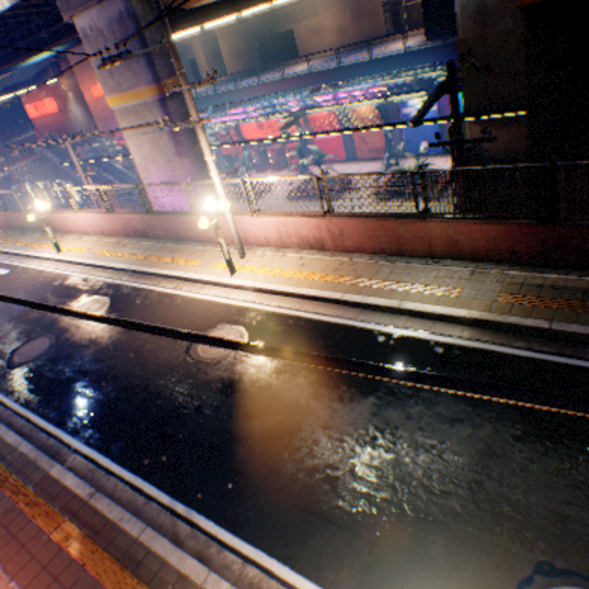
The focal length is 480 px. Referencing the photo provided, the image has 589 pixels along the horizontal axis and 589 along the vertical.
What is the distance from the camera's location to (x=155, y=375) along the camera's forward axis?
1086 centimetres

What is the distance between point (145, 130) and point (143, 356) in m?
9.46

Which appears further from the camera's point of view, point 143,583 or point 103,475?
point 103,475

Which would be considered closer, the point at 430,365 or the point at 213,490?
the point at 213,490

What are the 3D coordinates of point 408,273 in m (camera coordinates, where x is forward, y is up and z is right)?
(11.57, 0.51, 2.60)

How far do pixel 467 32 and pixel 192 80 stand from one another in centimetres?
6182

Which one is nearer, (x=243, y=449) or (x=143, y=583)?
(x=143, y=583)

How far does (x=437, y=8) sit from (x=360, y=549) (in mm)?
41067

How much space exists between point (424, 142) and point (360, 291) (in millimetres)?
26338

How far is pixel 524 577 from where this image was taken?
600 cm

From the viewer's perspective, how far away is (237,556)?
6.86 metres

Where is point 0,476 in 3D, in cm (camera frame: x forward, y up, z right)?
(891, -352, -569)

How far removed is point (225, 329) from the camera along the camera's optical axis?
11.8 m

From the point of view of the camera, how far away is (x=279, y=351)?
1.71 meters

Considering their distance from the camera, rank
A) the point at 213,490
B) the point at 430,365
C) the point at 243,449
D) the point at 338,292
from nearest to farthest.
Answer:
the point at 213,490
the point at 243,449
the point at 430,365
the point at 338,292

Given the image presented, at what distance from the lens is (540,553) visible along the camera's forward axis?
6.18 metres

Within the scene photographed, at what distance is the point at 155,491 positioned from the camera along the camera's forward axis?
8.11 metres

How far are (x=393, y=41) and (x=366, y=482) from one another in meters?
50.8

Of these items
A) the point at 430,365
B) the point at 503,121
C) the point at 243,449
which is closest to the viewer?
the point at 243,449

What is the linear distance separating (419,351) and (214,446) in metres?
4.23

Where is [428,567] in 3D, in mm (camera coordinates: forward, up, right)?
(6287, -3328, 1600)

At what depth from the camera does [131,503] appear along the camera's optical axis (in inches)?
314

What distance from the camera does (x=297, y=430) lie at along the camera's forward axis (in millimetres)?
8578
